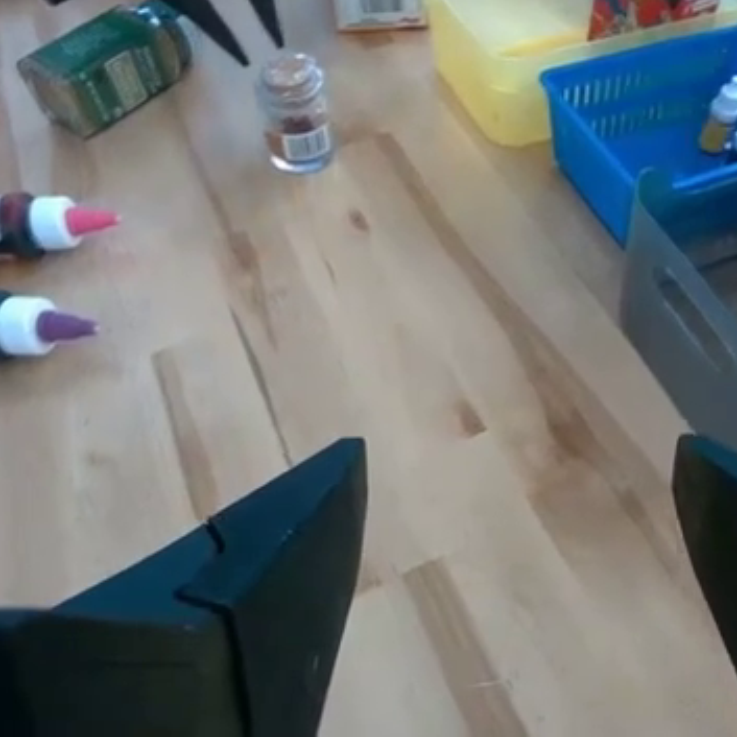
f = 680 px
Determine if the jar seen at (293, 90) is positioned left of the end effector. yep
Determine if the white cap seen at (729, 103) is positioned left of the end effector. nope
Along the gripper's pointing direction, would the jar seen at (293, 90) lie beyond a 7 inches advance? yep
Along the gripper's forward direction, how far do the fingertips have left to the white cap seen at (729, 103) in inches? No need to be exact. About 13 inches along the axis.
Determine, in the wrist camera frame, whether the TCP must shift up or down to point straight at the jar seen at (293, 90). Move up in the image.
